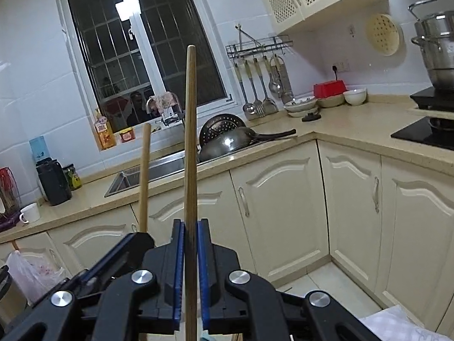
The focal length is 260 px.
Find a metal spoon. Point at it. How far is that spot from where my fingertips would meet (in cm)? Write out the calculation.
Where the fingertips would meet: pixel (193, 233), depth ≈ 12.9 cm
Metal spoon: pixel (257, 103), depth ≈ 158.2 cm
Forward = object depth - fingertip depth = 158.2 - 12.9 = 145.3 cm
Right of the fingertips ≈ 41.8 cm
Down from the fingertips ≈ -40.8 cm
Total distance = √(forward² + right² + down²) = √(145.3² + 41.8² + (-40.8)²) = 156.6 cm
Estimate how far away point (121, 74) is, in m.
1.568
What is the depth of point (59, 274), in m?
0.969
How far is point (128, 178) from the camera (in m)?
1.366
